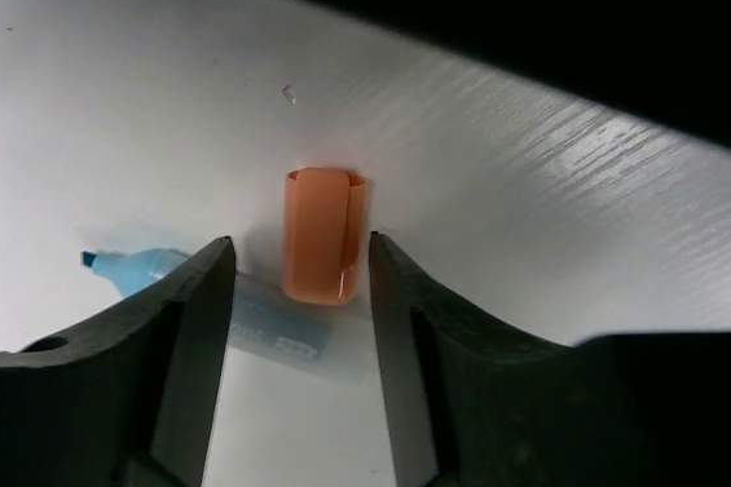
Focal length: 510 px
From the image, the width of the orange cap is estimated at 21 mm.
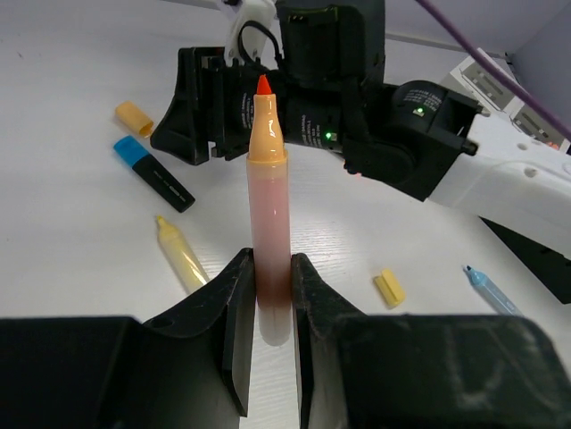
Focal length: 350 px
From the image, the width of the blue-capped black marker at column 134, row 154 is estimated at 25 mm.
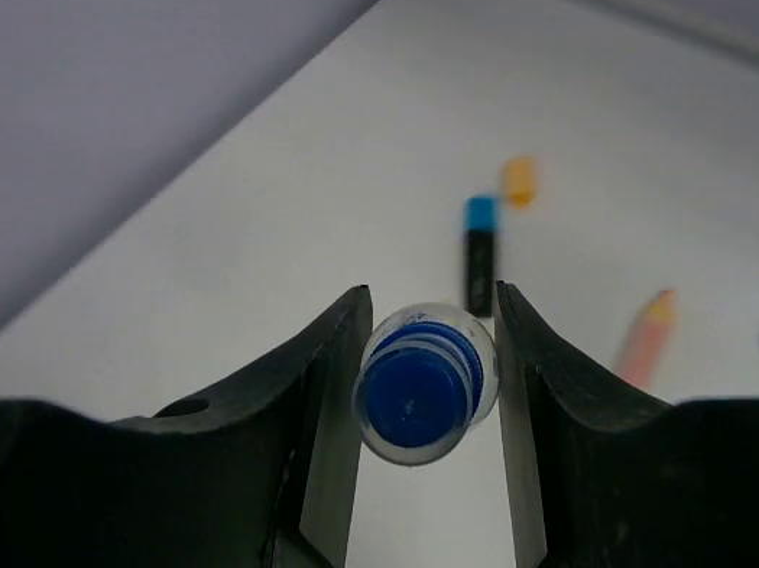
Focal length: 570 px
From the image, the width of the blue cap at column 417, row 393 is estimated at 19 mm.
